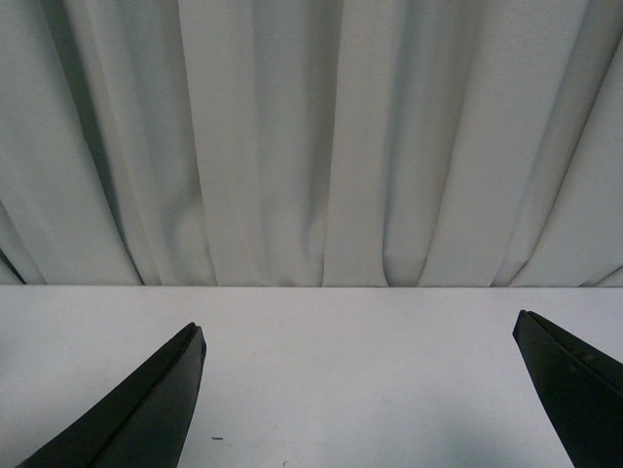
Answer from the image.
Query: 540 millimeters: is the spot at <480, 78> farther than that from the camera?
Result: no
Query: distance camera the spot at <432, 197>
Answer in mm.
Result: 438 millimeters
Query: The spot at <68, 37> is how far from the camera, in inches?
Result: 14.6 inches
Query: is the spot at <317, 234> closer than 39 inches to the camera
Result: yes
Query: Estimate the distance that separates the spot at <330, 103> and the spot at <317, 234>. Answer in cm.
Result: 15.6 centimeters
